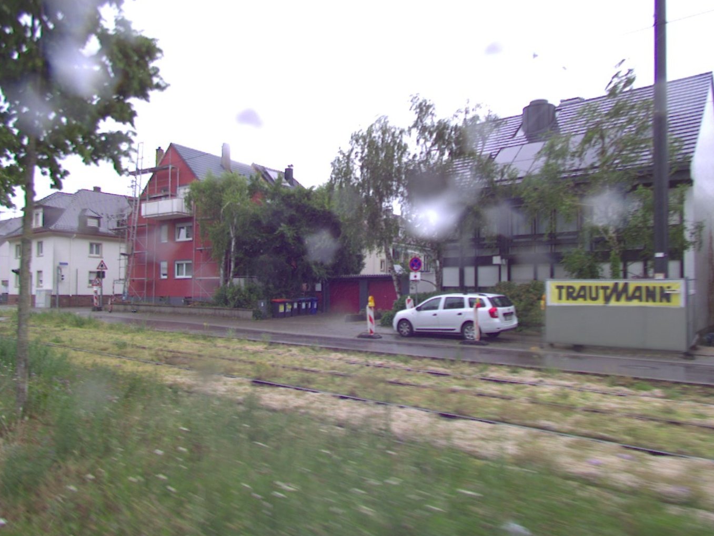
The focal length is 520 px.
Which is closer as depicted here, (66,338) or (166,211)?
(66,338)

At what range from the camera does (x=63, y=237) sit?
47352mm

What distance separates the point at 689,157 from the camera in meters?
17.9

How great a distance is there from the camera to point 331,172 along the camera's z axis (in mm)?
23568

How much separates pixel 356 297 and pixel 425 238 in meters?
10.6

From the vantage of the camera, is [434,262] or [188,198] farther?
[188,198]

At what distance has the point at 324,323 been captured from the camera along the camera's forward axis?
2808 cm

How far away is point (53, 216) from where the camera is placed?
4953cm

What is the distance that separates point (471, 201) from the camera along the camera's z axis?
2069 cm

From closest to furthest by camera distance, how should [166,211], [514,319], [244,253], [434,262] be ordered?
1. [514,319]
2. [434,262]
3. [244,253]
4. [166,211]

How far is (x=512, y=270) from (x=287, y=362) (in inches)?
633

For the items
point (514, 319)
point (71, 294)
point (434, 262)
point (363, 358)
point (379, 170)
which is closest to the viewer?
point (363, 358)

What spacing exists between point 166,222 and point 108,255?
51.6ft

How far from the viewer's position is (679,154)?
18006mm

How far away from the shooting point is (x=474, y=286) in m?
26.3

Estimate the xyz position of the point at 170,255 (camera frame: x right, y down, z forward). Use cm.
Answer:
(-1406, -91, 3906)

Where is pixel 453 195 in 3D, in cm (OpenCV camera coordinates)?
(368, -270, 2029)

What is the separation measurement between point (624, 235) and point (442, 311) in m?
7.36

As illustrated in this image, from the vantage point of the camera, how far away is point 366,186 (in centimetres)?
2372

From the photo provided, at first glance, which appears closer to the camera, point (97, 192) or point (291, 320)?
point (291, 320)

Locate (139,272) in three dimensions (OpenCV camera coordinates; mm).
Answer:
(-17209, 356, 41009)

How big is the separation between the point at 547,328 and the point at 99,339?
15.6 m

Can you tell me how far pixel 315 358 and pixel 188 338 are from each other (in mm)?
5951
